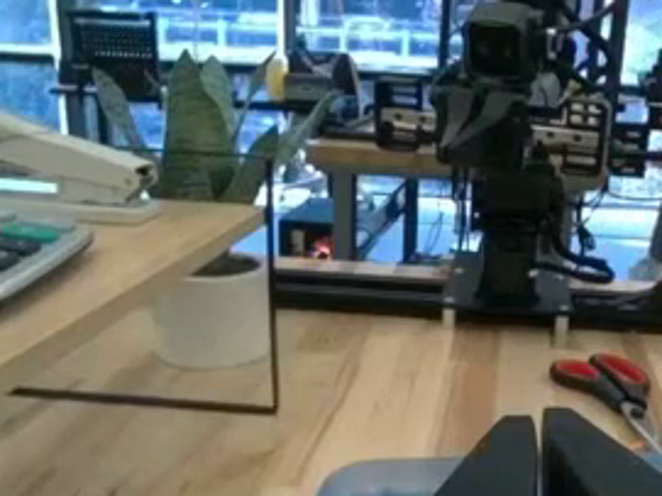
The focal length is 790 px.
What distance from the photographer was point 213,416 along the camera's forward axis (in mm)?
563

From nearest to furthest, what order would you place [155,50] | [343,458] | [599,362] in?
[343,458] < [599,362] < [155,50]

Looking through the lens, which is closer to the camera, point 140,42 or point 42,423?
point 42,423

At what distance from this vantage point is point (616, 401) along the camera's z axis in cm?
56.2

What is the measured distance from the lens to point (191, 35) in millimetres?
4399

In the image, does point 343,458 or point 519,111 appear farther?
point 519,111

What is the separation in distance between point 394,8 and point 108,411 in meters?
3.838

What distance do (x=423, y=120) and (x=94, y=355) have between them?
0.327m

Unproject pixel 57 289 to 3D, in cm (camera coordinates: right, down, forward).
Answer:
(-11.1, 1.8, 34.9)

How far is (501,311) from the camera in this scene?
0.731 metres

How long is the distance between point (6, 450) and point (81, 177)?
18.4cm

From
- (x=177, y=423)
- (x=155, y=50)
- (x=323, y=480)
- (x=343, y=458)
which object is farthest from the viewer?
(x=155, y=50)

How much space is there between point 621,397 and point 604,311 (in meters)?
0.178

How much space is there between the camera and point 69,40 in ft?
14.754

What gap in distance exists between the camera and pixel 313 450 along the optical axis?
51.5cm

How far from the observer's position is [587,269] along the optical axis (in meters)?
0.806

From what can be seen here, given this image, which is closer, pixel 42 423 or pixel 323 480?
pixel 323 480

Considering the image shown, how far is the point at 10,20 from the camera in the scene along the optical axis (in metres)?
4.556

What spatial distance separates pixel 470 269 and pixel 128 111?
0.366 meters

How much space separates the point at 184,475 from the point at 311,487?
7.8 centimetres

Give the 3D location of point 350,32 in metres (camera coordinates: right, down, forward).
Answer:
(0.120, -1.100, 4.203)

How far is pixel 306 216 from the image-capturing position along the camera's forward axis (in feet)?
8.923

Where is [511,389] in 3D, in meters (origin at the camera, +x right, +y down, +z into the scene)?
(0.142, 0.111, 0.601)
